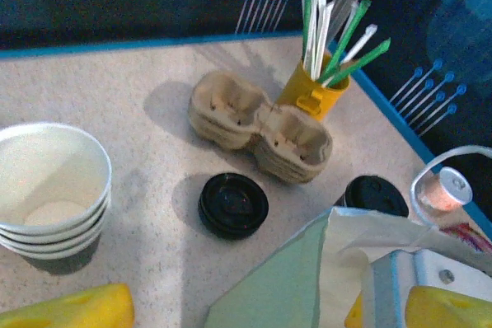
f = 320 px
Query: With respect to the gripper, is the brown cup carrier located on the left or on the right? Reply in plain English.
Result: For the brown cup carrier, it's left.
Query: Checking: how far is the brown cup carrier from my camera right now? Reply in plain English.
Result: 0.437 meters.
